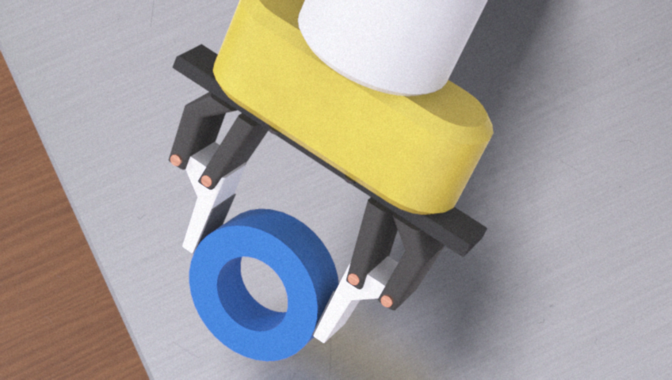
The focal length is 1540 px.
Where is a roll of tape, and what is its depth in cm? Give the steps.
Pixel: (232, 298)
Opposite edges: (216, 228), (311, 339)
Span in pixels = sqrt((311 - 216)^2 + (339 - 228)^2) = 146 px
Actual span ≈ 5.7 cm
Depth = focal length * actual span / span in pixels = 1540 * 5.7 / 146 = 60.1 cm
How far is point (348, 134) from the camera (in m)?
0.548
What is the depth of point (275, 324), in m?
0.611
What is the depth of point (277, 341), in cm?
60.7
